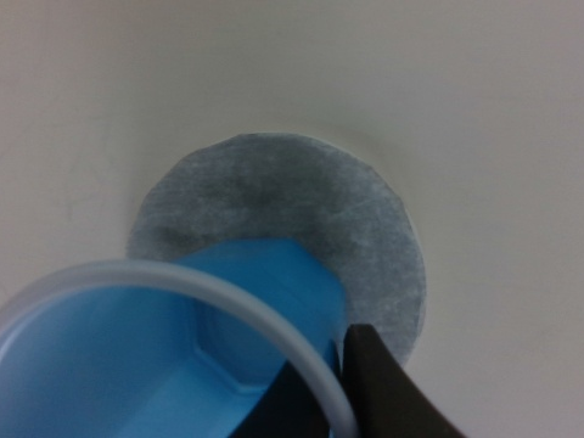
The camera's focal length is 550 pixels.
How far is the spot at (467, 326) from where the picture was taken? In cm, please.

Roughly 16.7 centimetres.

What is the distance between the cup mat at (295, 207) and the spot at (467, 326), measured point to point? In cm, please.

Roughly 6.4 centimetres.

I'd like the distance from the camera to the cup mat at (295, 207). In cm, please.

Roughly 16.0 centimetres.

What's the range from the camera to the spot at (234, 159)? In cm, please.

Roughly 16.0 centimetres.

Along the viewing direction, how far away is the spot at (461, 132)? In cm, please.

Roughly 15.7 centimetres.

How far does the spot at (100, 385) sit from the spot at (461, 132)? In cm, please.

Roughly 12.3 centimetres.

In this picture, how far from the camera is the spot at (100, 385)? In cm, please.

Roughly 15.2 centimetres.

